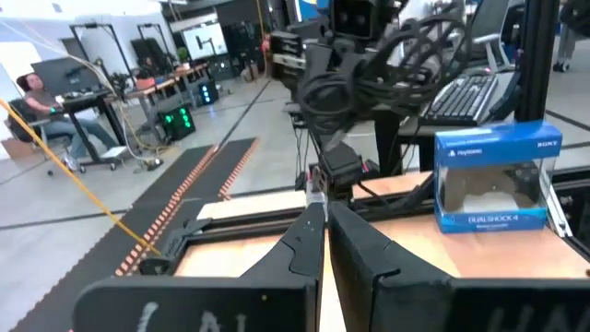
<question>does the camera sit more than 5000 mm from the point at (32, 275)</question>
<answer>no</answer>
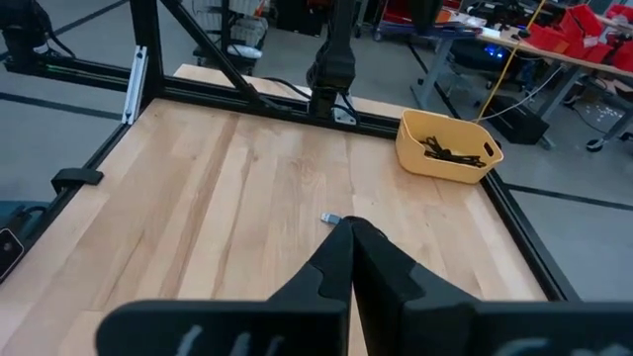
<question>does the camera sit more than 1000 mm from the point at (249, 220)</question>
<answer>no</answer>
